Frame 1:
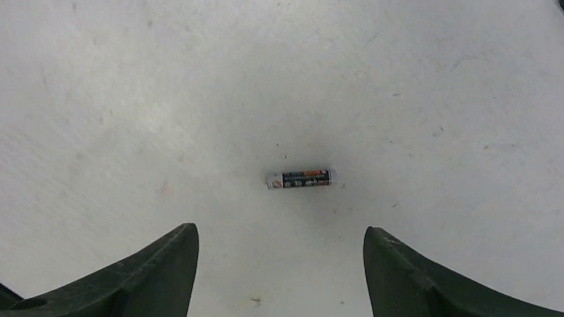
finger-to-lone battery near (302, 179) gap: 9.6 cm
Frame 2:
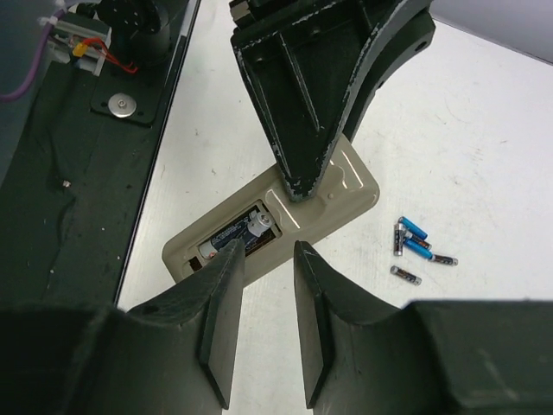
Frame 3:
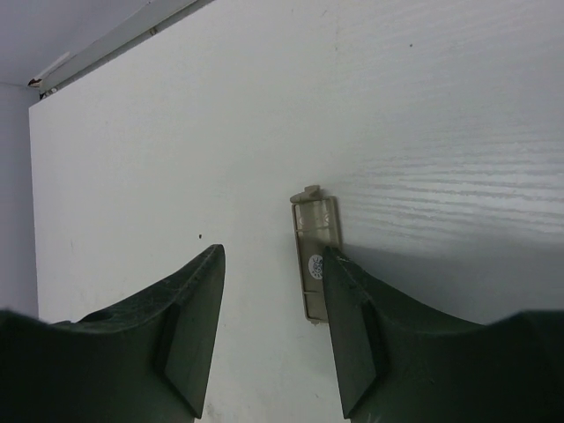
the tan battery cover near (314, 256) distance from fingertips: 1.9 cm
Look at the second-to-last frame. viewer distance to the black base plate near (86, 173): 36.6 cm
